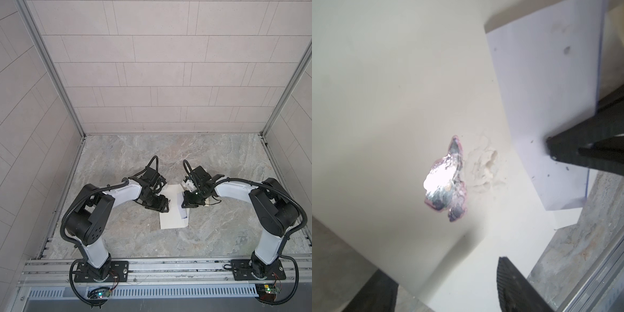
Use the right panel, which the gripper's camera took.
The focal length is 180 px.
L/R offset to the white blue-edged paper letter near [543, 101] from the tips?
Looks like 0.052 m right.
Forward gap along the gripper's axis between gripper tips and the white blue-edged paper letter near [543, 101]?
Looks like 0.038 m.
